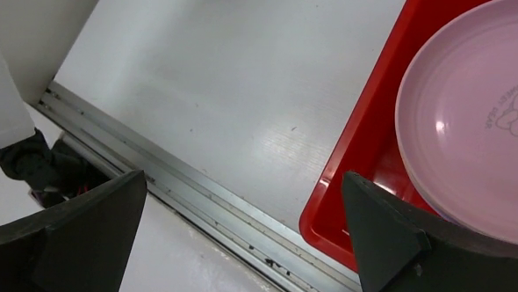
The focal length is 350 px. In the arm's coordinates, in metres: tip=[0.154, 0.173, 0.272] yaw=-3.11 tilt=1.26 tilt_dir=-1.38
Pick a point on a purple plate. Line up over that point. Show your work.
Purple plate: pixel (463, 95)
Spot straight below the gripper: (362, 227)
Offset right in the image ~ 0.110 m
Offset up in the image ~ 0.106 m
Image right, in the arm's axes = (cos(yaw), sin(yaw)) = (cos(-3.11), sin(-3.11)) = (-1.000, -0.032)
Image up, in the arm's axes = (-sin(yaw), cos(yaw)) = (0.032, -1.000)
Move = offset right * image right + offset up * image up = 0.110 * (-1.000, -0.032) + 0.106 * (0.032, -1.000) = (-0.107, -0.110) m
New position = tip + move = (0.154, 0.173) + (-0.107, -0.110) = (0.047, 0.063) m
Length of the move = sqrt((-0.107)**2 + (-0.110)**2) = 0.153 m
Lined up before moving (within 0.02 m)? 0.153 >= 0.02, so no
